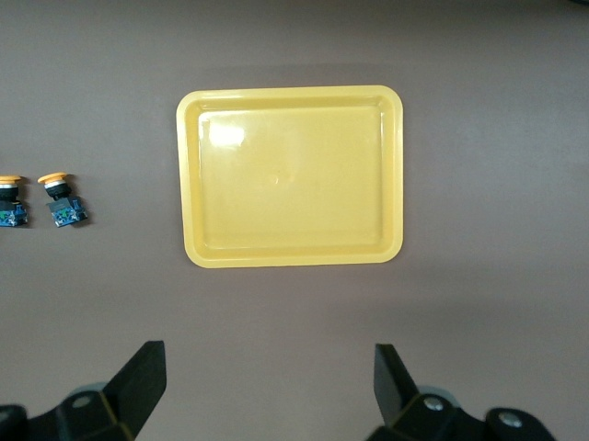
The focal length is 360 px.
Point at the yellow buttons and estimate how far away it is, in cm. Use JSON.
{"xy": [60, 202], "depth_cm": 53.7}
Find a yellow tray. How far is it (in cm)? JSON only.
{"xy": [190, 183], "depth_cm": 53.6}
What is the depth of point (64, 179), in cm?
56.1
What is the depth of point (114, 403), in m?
0.112
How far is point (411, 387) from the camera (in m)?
0.116
